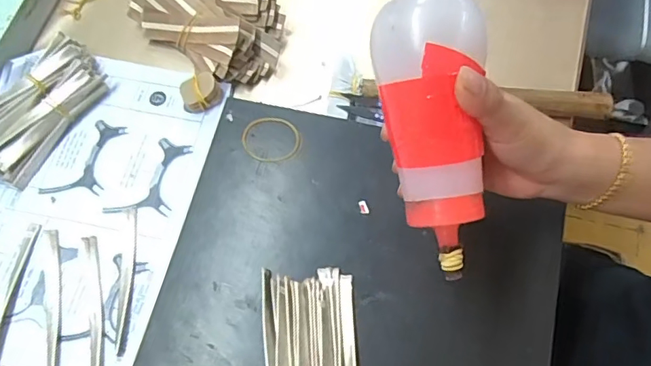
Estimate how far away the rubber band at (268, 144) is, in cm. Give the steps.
Endpoints: (240, 141), (302, 141)
Actual span: about 5.3 cm
Span in pixels = 302 - 240 = 62 px
Focal length: about 500 px
Distance = focal length * actual span / span in pixels = 500 * 5.3 / 62 = 42.7 cm
